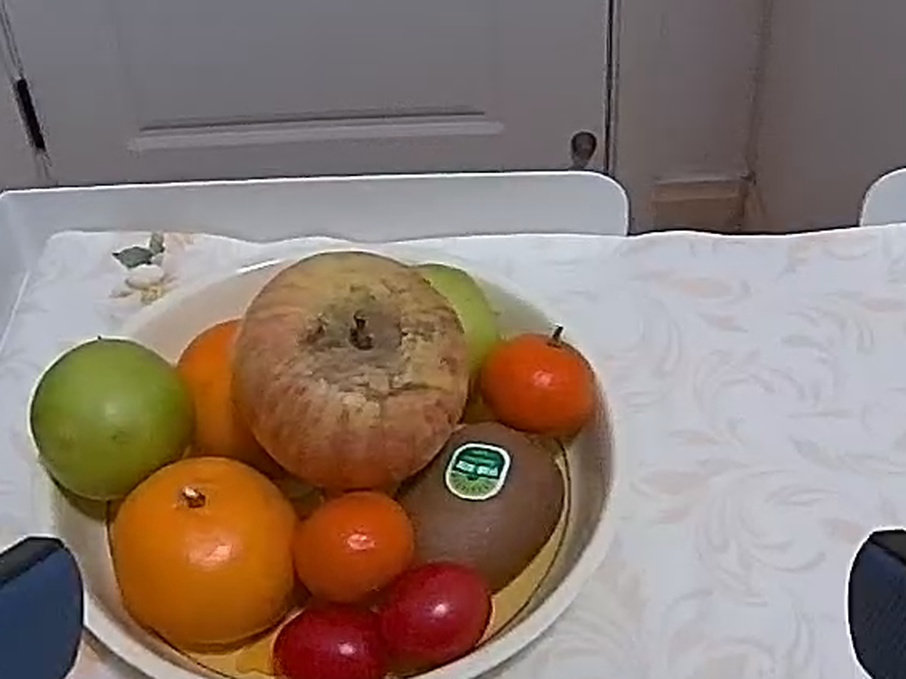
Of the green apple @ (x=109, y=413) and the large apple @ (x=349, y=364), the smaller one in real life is the green apple.
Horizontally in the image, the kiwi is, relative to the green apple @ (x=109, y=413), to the right.
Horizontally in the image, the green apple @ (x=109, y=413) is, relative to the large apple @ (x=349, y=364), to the left.
